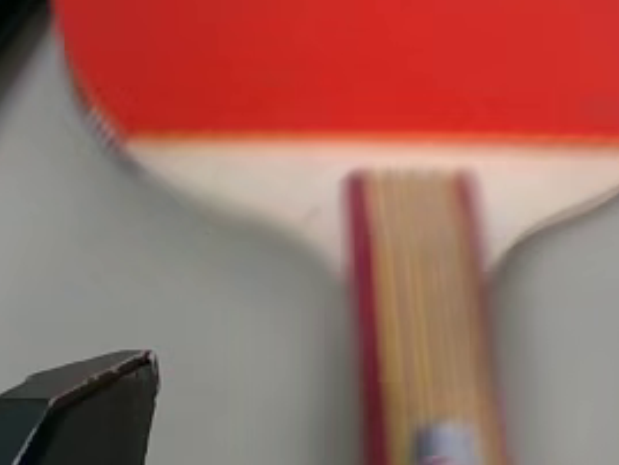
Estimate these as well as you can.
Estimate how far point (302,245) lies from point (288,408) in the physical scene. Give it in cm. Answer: Roughly 3.3 cm
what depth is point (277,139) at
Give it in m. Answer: Roughly 0.175 m
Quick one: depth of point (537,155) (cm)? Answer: Roughly 17.8 cm
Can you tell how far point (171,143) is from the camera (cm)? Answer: Roughly 17.3 cm
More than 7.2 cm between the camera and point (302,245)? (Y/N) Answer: Y
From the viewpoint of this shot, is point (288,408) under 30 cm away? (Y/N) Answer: Y
